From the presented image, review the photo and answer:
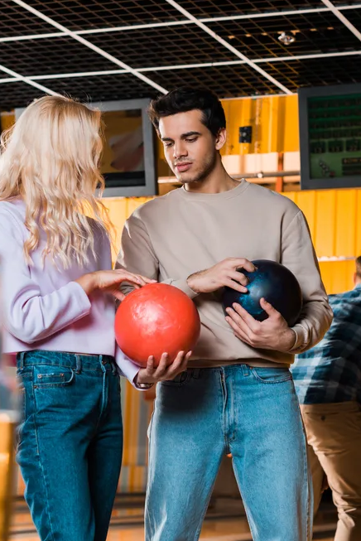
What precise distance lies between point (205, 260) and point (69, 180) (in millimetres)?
574

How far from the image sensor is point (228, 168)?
22.4 ft

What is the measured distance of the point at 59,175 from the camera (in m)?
2.46

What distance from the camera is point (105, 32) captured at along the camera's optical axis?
5538 millimetres

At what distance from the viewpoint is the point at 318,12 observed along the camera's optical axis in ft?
16.7

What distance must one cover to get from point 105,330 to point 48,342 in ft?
0.57

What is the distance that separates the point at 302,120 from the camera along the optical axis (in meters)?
6.07

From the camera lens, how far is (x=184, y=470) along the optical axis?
2.67 m

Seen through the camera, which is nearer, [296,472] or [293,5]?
[296,472]

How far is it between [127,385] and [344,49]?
157 inches

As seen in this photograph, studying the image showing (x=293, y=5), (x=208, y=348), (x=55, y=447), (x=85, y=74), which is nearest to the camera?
(x=55, y=447)

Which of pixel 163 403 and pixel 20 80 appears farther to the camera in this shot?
pixel 20 80

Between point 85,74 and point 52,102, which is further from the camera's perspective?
point 85,74

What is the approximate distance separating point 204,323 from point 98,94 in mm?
4235

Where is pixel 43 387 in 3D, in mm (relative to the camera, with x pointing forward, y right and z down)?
(2328, -328, 280)

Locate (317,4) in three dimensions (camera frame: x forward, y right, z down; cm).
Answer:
(502, 71, -138)

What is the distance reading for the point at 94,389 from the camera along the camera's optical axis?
7.83ft

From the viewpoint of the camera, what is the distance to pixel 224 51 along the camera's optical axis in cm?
582

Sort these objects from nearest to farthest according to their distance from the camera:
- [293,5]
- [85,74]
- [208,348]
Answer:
1. [208,348]
2. [293,5]
3. [85,74]

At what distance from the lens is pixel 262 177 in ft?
22.3

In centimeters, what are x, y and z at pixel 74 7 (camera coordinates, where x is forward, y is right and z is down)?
(518, -56, -140)

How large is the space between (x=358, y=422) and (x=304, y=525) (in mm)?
2209

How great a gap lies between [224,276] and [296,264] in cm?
35
